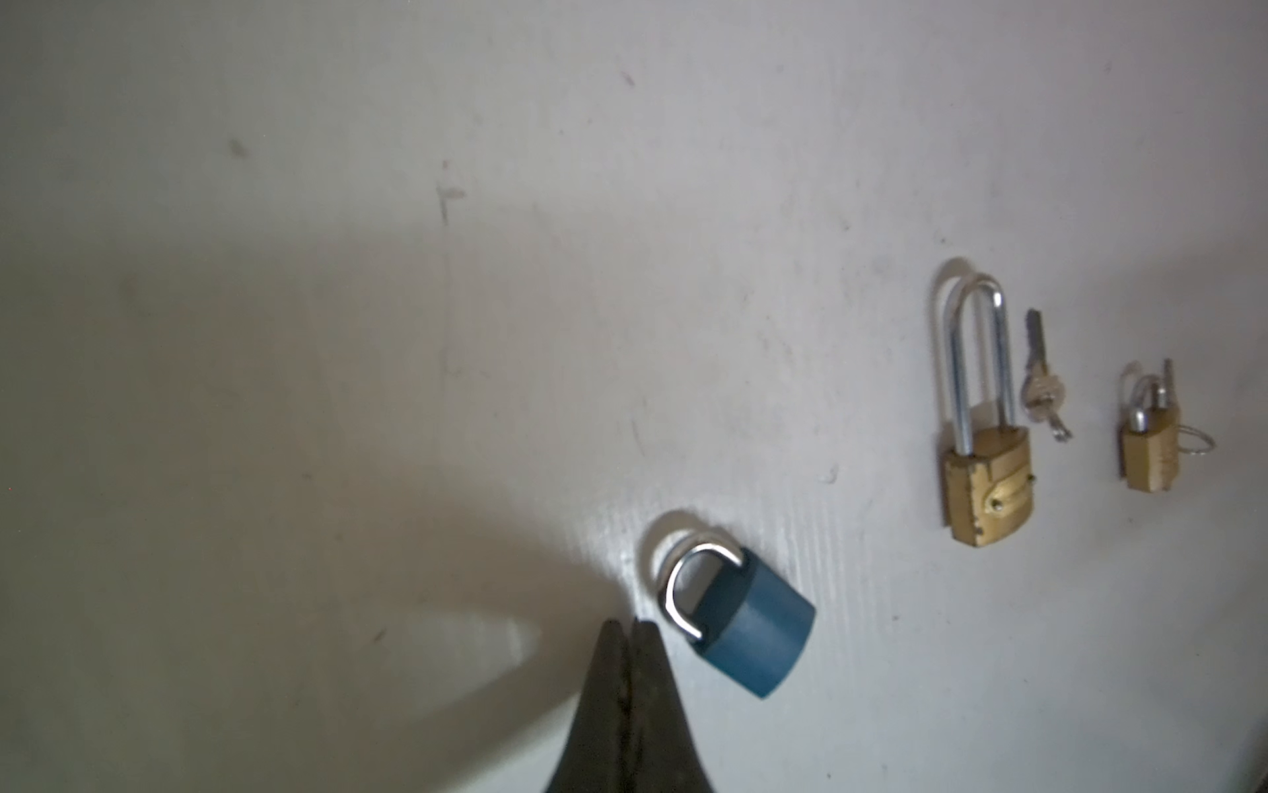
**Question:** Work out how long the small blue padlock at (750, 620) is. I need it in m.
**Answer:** 0.039

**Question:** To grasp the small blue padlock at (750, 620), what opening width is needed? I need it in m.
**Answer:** 0.024

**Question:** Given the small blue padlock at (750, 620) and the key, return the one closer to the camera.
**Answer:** small blue padlock

